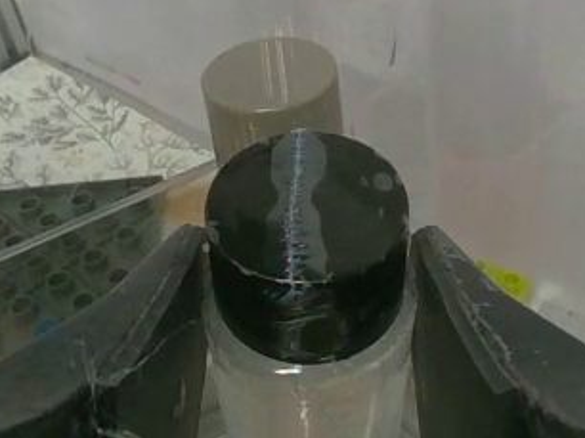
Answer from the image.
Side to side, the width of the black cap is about 1.1 in.
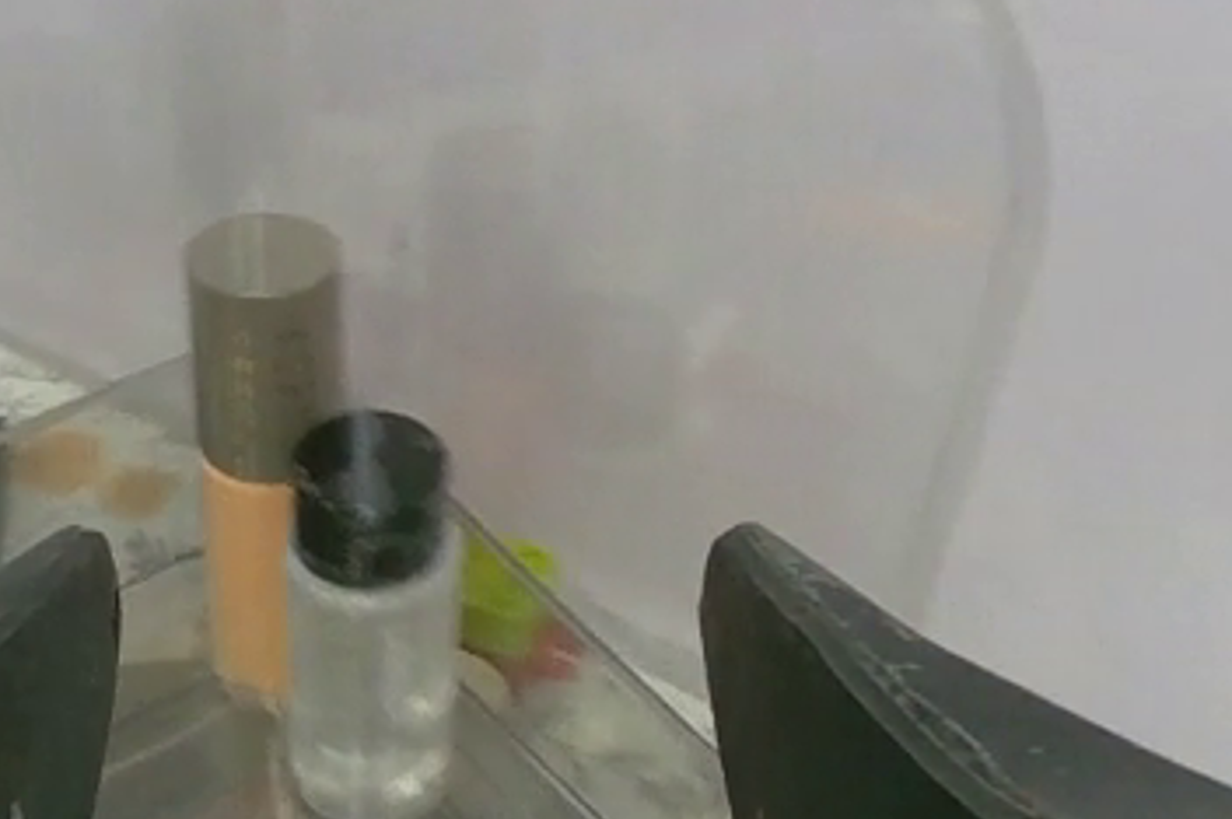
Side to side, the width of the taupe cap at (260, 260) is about 1.1 in.
